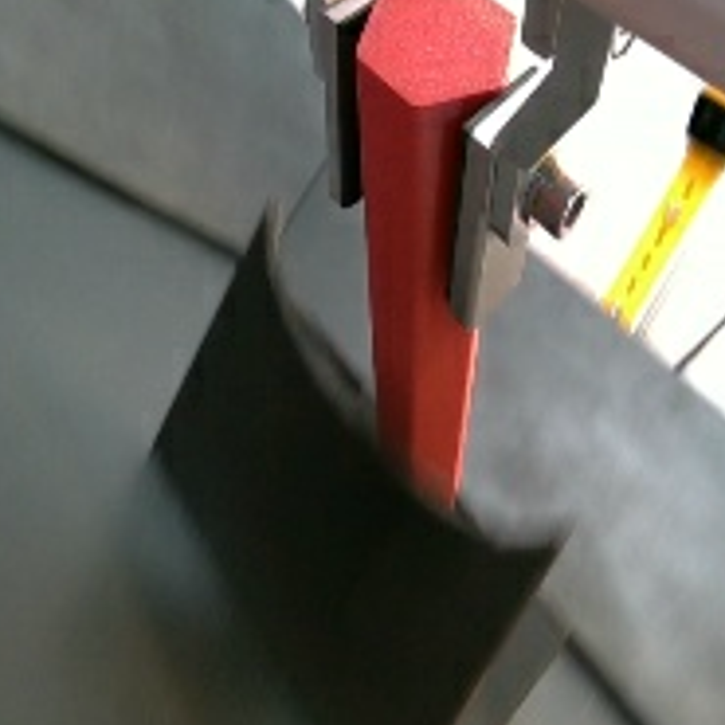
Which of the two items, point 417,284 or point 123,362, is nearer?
point 417,284

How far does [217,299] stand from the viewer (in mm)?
385

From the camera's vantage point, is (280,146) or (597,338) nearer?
(597,338)

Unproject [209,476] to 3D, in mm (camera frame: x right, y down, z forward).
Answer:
(-48, 27, 197)

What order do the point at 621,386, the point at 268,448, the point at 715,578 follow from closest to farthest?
the point at 268,448, the point at 715,578, the point at 621,386

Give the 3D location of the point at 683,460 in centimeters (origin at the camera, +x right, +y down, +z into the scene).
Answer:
(21.8, 5.0, 40.8)

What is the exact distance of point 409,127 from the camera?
0.116 m

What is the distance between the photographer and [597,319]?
479mm

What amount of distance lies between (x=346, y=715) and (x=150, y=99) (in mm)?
353

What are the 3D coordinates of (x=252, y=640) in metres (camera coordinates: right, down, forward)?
(-0.031, 0.059, 0.176)

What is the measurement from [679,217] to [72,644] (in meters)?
0.533

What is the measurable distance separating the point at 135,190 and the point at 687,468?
390 mm

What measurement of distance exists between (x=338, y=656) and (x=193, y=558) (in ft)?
0.168

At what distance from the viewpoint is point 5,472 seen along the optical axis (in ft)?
0.524

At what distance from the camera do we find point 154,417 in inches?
9.05

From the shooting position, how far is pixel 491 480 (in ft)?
1.299

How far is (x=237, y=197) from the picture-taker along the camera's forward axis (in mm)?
480

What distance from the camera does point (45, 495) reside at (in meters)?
0.163

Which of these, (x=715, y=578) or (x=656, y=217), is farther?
(x=656, y=217)

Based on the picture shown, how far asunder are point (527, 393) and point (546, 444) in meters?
0.035

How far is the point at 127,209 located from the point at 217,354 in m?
0.230

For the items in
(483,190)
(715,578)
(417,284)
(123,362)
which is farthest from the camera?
(715,578)

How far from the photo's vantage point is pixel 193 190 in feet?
1.448
